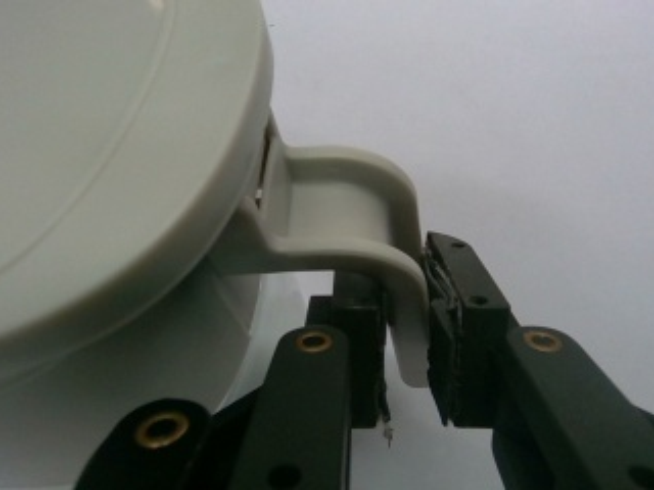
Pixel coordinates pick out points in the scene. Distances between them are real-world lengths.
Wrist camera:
<question>Compute the norm of the vector from pixel (440, 76) to pixel (493, 337).</question>
<answer>It comes to 19.2cm.</answer>
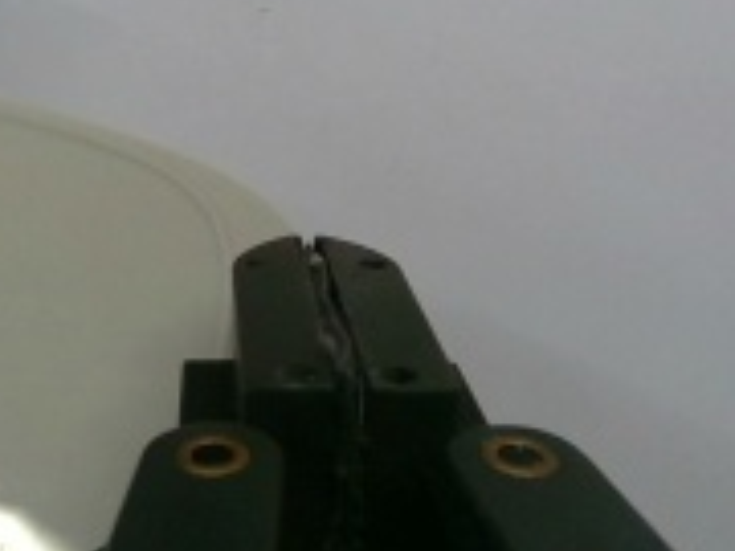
<question>Compute the norm of the vector from pixel (516, 116) to pixel (389, 426).</question>
<answer>It comes to 24.0cm.</answer>
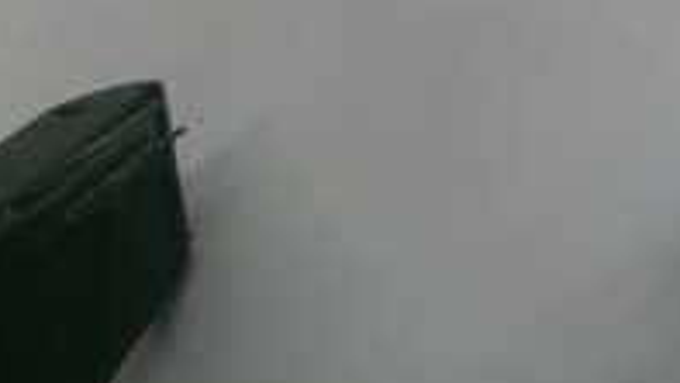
<question>Compute the norm of the vector from pixel (270, 98) to pixel (50, 374).</question>
<answer>It comes to 5.0cm.</answer>
